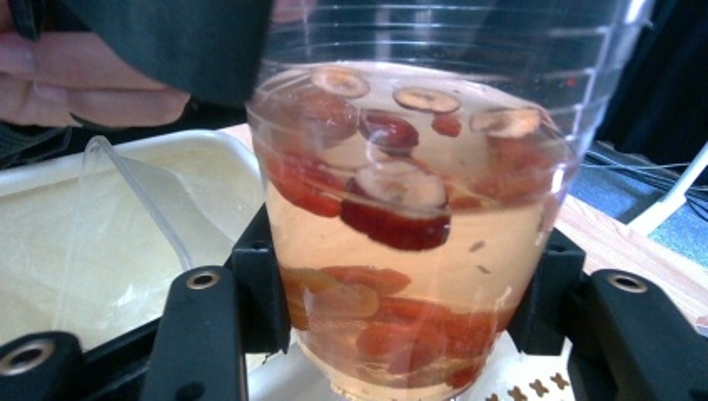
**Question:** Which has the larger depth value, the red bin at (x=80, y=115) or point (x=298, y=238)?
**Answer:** No red bin visible

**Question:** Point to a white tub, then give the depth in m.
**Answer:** (x=126, y=251), 0.227 metres

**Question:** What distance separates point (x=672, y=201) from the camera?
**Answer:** 1.458 metres

